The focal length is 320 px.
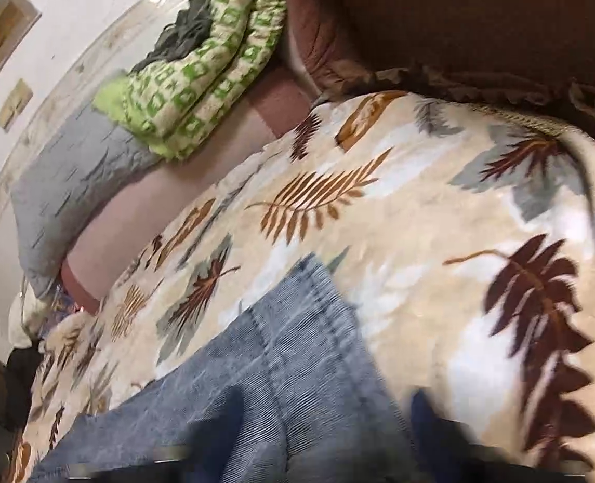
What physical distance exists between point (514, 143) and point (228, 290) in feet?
1.022

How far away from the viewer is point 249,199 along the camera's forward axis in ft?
1.529

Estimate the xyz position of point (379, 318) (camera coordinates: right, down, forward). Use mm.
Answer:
(49, 45, 181)

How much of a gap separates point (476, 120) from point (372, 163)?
12.5cm

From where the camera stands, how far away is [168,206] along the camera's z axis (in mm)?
692

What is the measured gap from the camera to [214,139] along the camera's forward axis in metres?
0.653

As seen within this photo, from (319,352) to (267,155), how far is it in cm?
50.2

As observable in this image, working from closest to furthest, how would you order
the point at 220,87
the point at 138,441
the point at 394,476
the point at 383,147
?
the point at 394,476 → the point at 138,441 → the point at 383,147 → the point at 220,87

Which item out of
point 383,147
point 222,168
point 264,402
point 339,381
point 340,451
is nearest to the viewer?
point 340,451

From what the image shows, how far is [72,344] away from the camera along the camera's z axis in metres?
0.677

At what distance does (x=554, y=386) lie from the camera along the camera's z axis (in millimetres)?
95

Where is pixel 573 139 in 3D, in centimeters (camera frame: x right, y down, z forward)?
(21.5, -9.8, 17.6)

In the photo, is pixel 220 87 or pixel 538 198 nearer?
pixel 538 198

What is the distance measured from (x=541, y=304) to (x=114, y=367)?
520mm

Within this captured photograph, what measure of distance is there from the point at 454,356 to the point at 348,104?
491 mm

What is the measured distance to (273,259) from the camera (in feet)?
1.041

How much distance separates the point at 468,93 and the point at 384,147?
0.130m

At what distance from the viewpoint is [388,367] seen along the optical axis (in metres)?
0.153

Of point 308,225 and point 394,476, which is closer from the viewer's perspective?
point 394,476

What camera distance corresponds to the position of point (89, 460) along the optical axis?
259 millimetres

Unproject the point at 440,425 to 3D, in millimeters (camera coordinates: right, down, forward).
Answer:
(42, 53, 76)

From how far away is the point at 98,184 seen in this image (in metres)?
0.647
